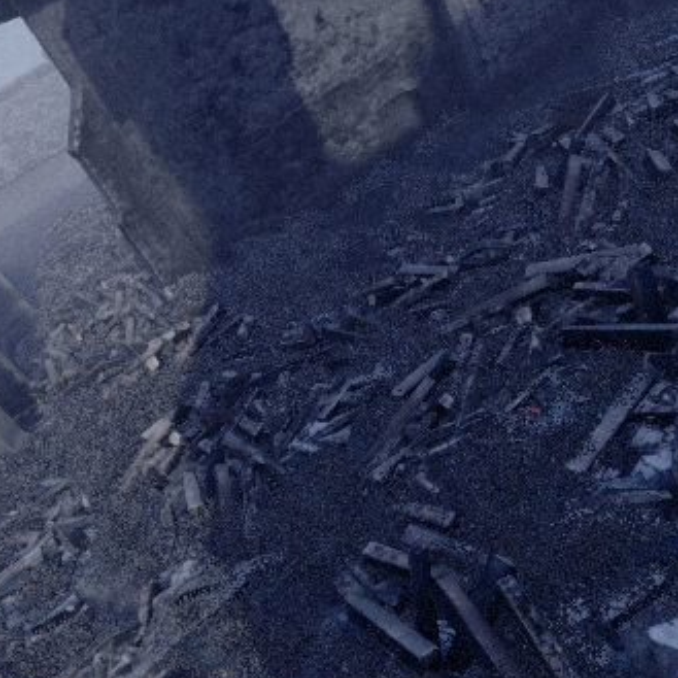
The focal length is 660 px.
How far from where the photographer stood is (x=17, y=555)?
1035 cm

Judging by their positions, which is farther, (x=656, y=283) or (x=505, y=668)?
(x=656, y=283)

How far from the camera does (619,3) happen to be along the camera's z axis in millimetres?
17873

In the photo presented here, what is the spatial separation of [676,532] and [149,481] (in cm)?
765

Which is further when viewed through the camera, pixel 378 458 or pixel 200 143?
pixel 200 143

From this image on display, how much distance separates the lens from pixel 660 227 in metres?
8.73

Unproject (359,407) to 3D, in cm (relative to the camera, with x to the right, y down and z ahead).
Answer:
(30, 94, 869)

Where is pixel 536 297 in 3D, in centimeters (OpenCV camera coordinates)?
(270, -52, 886)

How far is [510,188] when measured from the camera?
39.4 feet

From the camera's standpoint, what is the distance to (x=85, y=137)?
17.6 metres

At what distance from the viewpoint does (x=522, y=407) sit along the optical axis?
715 cm

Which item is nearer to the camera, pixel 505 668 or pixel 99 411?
pixel 505 668

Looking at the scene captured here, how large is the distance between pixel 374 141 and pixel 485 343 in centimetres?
1080

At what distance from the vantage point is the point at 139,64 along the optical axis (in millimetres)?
16839

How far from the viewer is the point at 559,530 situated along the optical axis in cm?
534

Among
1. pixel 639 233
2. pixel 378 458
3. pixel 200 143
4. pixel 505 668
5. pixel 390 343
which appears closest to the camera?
pixel 505 668

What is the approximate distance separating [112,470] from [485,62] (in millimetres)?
13877

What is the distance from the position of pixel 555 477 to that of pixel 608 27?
1655 centimetres

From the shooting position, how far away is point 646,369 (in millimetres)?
6655

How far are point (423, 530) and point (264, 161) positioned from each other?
1323cm

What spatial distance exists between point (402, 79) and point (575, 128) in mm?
5951

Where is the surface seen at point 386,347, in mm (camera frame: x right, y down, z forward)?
(756, 178, 10068)

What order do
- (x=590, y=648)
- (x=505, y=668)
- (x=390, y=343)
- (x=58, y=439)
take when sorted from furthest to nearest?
(x=58, y=439) → (x=390, y=343) → (x=505, y=668) → (x=590, y=648)
